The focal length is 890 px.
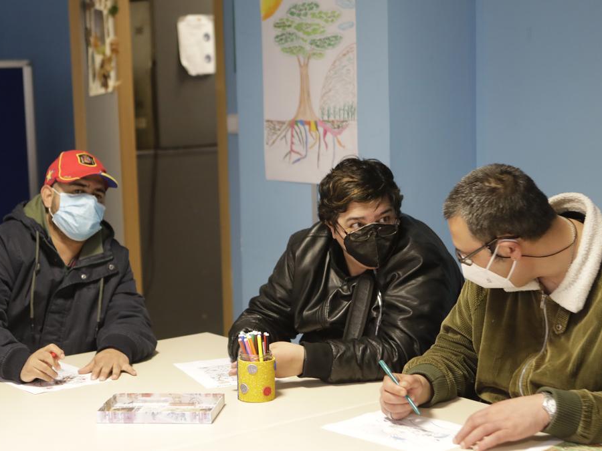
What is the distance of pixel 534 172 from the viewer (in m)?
3.30

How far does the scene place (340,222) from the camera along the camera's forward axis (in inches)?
96.8

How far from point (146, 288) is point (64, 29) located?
1739 millimetres

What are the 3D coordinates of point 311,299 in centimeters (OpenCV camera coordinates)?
(3, 22, 260)

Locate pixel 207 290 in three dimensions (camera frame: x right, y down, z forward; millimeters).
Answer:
(-619, 435, 5888)

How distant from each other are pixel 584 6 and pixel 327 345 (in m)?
1.61

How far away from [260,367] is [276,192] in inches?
67.5

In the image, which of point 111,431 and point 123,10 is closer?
point 111,431

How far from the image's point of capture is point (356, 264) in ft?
8.40

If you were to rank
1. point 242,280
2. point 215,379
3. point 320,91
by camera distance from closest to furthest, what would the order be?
1. point 215,379
2. point 320,91
3. point 242,280

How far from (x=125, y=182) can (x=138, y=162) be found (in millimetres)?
970

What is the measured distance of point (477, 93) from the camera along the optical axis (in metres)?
3.48

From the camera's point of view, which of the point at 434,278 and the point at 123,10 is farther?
the point at 123,10

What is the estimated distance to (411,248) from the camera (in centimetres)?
245

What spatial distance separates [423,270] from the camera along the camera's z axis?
244cm

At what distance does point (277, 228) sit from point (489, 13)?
1.22 metres

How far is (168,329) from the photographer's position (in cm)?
576

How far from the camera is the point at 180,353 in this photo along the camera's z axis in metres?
2.68

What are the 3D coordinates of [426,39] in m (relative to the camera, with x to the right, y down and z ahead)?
(0.46, -0.68, 3.28)

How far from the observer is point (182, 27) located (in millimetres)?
5705

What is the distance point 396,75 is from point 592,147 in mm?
723

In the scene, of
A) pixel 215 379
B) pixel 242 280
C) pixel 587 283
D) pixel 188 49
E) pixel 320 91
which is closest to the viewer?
pixel 587 283

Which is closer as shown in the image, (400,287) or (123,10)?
(400,287)
